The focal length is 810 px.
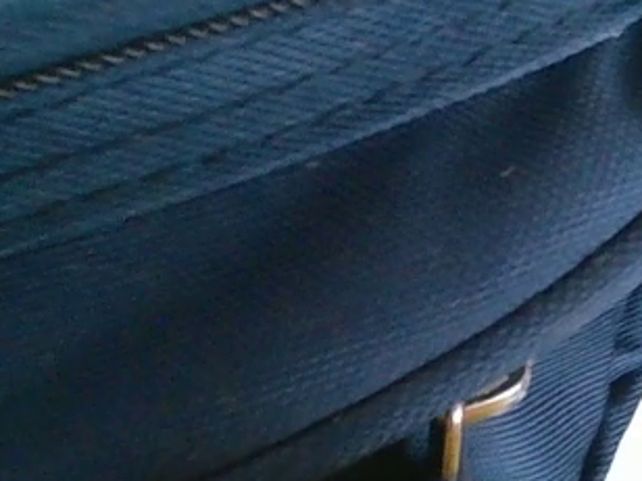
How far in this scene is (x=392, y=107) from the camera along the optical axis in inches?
2.80

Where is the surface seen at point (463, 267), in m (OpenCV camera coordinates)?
(0.012, 0.002, 0.069)

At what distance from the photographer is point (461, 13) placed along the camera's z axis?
2.80 inches

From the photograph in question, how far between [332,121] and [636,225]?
29 mm

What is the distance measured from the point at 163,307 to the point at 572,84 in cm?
4.1

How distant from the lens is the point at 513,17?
0.072 m

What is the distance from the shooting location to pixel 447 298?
6.8cm

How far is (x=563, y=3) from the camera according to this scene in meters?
0.072

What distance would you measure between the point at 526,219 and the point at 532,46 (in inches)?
0.64

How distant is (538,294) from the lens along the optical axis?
6.9 centimetres

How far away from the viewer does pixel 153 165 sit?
0.225 ft

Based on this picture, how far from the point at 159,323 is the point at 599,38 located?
47mm

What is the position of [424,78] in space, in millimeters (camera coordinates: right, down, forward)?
(9, -14, 71)

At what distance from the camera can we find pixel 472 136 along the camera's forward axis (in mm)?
73

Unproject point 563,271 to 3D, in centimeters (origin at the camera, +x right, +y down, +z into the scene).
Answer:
(2.1, 0.3, 6.9)

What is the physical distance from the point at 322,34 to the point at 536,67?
0.79 inches

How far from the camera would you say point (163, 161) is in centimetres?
6.9
